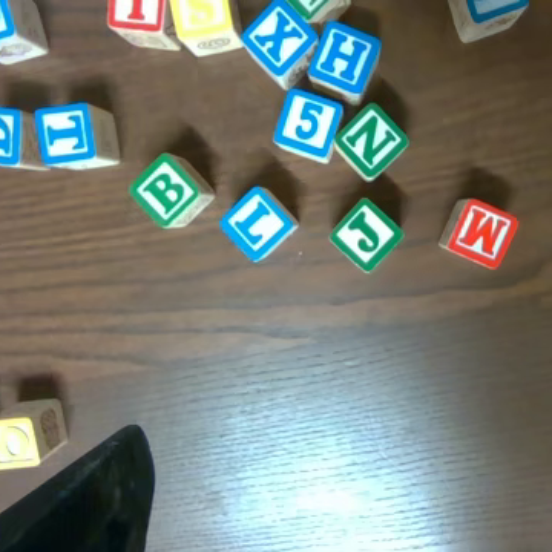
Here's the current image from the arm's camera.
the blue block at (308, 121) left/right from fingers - 0.018 meters to the left
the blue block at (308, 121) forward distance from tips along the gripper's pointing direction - 0.200 meters
